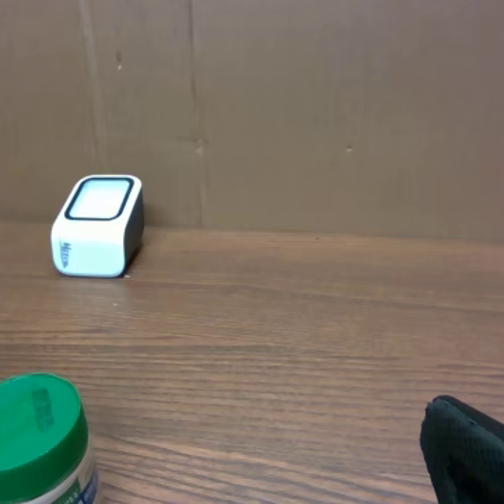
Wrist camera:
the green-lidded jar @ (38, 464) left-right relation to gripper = Left
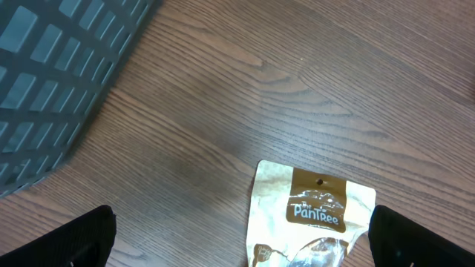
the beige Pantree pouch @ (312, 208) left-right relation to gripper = Right
